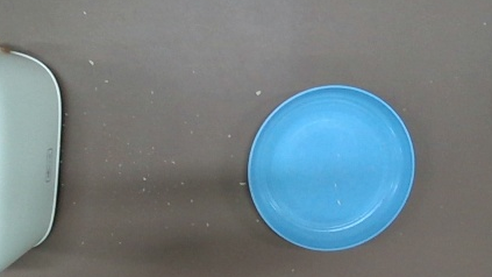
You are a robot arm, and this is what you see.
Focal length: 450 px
- If the image were cropped to keep only x < width / 2, would the white toaster be cut out?
- no
- If we cropped this photo down to only its left half, would the white toaster still be in it?
- yes
- After exchanging the two side halves of this picture, would the right half contain the blue plate at (330,167)?
- no
